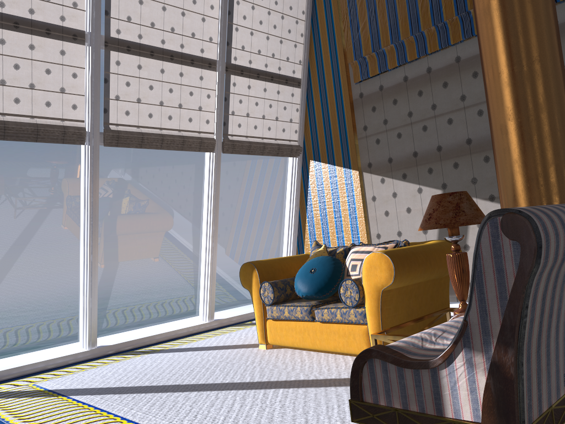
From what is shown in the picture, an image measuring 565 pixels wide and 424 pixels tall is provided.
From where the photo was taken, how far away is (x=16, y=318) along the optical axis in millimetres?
23410

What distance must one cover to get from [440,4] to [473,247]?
103 inches

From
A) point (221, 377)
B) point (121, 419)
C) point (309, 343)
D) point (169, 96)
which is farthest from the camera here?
point (169, 96)

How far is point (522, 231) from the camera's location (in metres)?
1.43

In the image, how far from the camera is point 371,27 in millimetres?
5898

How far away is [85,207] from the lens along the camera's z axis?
16.3ft

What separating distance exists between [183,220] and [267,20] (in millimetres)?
23699

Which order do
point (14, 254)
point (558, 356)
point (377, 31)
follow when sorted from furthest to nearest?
point (14, 254), point (377, 31), point (558, 356)

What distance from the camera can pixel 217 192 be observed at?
6.00 metres

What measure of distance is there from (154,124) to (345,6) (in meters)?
2.83

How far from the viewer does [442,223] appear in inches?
117

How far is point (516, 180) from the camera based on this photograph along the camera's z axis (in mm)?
3153

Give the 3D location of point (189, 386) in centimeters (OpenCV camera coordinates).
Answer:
(-75, 122, 354)

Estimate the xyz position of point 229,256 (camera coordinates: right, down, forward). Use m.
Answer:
(-3.93, 2.47, 30.44)

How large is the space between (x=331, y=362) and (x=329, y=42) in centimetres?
443

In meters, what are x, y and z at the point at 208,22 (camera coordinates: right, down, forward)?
(-0.98, -2.25, 5.64)

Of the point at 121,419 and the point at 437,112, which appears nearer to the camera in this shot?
the point at 121,419

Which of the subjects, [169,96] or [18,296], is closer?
[169,96]

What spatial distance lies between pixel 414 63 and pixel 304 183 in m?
2.21

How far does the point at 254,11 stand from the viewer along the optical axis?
6075mm

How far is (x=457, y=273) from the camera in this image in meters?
3.07

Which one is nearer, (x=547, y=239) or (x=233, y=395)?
(x=547, y=239)

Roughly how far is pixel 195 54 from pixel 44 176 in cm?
2242
